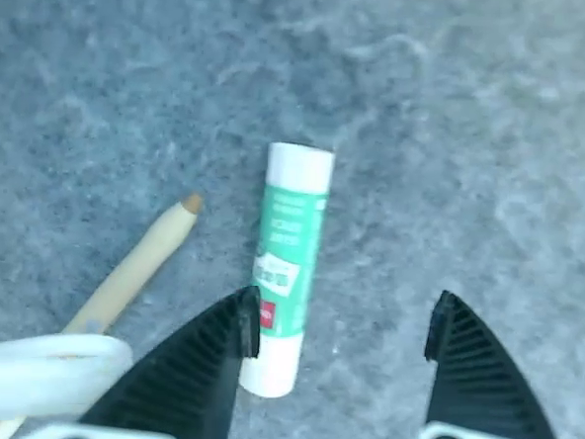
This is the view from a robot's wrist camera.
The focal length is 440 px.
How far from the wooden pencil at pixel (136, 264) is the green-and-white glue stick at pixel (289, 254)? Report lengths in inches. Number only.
2.0
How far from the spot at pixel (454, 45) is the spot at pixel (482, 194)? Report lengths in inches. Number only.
1.9
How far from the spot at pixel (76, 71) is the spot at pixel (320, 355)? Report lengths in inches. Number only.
4.9
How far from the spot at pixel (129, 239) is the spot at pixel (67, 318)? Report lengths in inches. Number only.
1.5
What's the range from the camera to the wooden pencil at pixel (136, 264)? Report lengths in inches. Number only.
5.8
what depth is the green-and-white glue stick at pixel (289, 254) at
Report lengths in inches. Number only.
5.3
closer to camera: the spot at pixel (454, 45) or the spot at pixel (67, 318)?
spot at pixel (454, 45)
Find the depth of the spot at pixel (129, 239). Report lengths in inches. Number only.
6.0
